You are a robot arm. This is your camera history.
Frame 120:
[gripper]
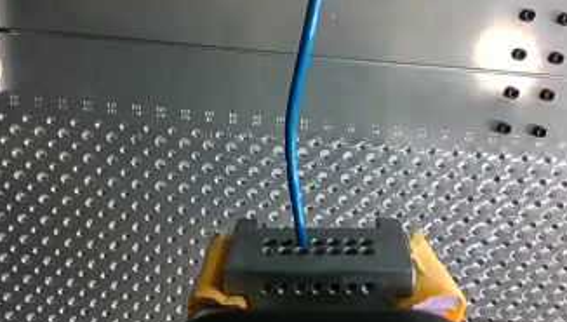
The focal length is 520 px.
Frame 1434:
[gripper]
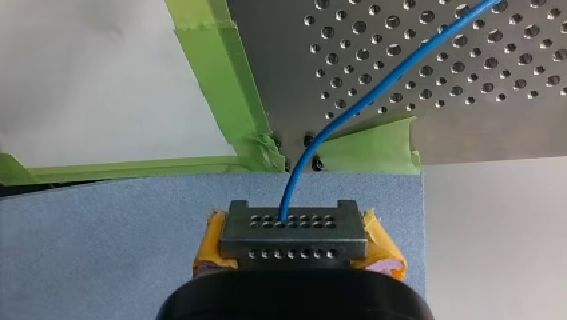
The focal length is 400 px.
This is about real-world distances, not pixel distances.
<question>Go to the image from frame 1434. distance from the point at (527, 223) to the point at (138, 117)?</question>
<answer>Roughly 16.4 in in a straight line.</answer>
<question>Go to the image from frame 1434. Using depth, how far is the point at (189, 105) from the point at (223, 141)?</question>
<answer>They're about 1.8 in apart.</answer>
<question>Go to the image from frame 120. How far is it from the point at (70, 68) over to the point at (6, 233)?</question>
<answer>Best guess: 6.4 in.</answer>
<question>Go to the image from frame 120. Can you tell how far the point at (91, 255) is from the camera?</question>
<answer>Its depth is about 18.9 in.</answer>
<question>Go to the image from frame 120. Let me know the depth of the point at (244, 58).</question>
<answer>Looks like 16.8 in.</answer>
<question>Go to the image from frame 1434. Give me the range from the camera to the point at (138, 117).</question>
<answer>The depth is 13.7 in.</answer>
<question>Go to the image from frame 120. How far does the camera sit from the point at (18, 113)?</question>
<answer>17.6 in from the camera.</answer>
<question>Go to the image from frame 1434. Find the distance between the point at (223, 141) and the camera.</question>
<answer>The point at (223, 141) sits about 14.1 in away.</answer>
